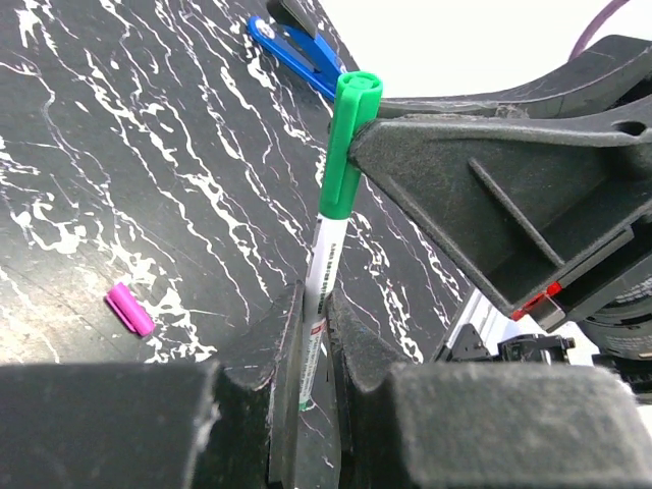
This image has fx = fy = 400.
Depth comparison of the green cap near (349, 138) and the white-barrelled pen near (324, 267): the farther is the white-barrelled pen.
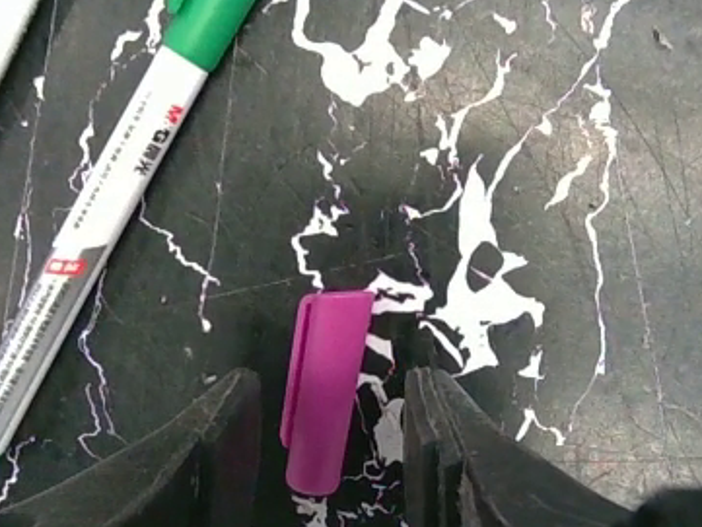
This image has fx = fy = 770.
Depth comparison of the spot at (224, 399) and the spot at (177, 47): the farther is the spot at (177, 47).
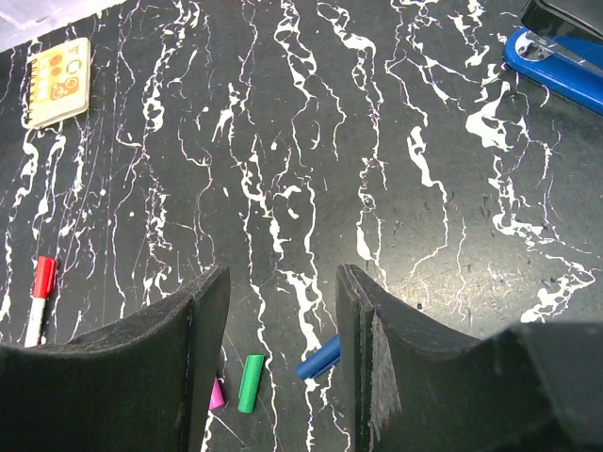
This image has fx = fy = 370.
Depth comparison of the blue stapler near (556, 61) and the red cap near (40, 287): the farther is the red cap.
